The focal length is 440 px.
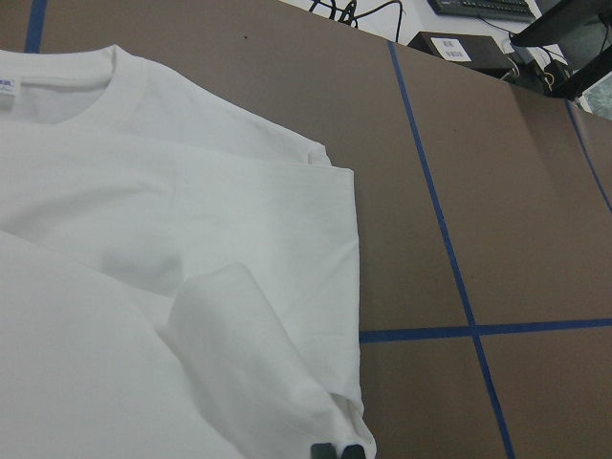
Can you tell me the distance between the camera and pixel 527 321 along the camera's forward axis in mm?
484

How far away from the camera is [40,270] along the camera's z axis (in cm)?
27.4

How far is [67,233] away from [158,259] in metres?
0.060

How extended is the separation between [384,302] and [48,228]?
27.2 centimetres

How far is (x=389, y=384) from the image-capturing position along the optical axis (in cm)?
36.5

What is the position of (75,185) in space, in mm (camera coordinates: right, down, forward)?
(-163, -33, 312)

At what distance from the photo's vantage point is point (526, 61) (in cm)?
95.1

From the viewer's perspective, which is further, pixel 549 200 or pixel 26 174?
pixel 549 200

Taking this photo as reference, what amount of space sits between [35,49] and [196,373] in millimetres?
280

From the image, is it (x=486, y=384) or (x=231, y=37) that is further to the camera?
(x=231, y=37)

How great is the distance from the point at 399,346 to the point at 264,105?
10.21 inches

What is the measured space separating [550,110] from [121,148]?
706mm

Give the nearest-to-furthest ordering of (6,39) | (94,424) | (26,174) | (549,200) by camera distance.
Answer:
(94,424) → (26,174) → (6,39) → (549,200)

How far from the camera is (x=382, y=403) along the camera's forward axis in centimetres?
35.5

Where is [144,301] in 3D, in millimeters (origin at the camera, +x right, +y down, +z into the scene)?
(-107, 46, 296)

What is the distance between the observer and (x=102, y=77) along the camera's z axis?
1.185 ft

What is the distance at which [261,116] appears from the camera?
0.428 metres

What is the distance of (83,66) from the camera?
0.357 metres

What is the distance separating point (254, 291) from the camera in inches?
9.93

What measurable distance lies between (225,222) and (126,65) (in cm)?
16.0

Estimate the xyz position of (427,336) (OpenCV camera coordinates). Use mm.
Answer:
(111, 95, 408)

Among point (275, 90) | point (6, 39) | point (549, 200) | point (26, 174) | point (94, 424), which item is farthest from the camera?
point (549, 200)

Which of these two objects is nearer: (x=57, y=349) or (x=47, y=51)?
(x=57, y=349)
